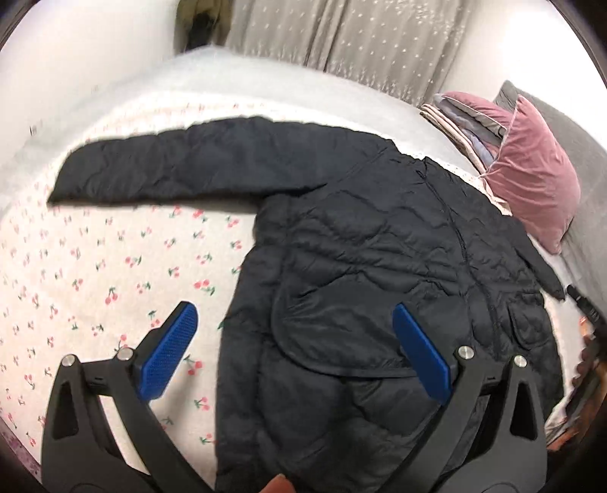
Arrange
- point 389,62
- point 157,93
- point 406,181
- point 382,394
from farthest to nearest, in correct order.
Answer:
point 389,62, point 157,93, point 406,181, point 382,394

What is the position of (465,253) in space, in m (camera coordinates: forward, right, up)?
(0.279, 0.247, -0.011)

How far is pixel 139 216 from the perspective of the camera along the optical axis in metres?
0.214

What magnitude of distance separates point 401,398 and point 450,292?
131 millimetres

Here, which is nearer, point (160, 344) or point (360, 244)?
point (160, 344)

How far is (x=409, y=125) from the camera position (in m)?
0.758

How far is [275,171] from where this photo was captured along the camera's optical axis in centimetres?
26.2

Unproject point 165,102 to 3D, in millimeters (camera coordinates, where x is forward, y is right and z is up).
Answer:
(399, -298, 324)

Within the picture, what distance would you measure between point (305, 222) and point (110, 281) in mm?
201

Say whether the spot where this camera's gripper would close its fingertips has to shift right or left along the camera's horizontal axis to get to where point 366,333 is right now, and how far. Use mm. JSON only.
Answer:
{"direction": "right", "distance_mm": 55}

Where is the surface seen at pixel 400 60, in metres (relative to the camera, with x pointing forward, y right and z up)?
(1.520, 0.979, 1.735)

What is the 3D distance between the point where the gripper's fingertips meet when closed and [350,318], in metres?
0.062

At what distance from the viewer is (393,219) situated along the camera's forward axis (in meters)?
0.259

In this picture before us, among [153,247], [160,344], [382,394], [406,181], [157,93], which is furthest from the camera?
[157,93]

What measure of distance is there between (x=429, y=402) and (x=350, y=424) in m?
0.070

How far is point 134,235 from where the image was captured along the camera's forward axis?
19.9cm

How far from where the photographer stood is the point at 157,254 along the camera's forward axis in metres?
0.196

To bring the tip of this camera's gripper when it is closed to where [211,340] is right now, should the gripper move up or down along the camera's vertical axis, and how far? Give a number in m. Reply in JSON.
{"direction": "down", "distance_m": 0.041}

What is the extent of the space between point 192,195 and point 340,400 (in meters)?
0.240

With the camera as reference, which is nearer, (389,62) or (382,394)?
(382,394)

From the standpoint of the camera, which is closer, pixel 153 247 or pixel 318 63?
pixel 153 247

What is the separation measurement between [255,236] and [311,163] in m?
0.123

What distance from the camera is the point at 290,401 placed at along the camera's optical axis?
0.133m

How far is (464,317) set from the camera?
0.615ft

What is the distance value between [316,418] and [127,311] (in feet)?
0.560

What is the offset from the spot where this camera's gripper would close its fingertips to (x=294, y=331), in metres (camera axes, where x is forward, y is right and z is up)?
(0.031, -0.001, -0.027)

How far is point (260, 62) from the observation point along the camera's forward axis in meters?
0.890
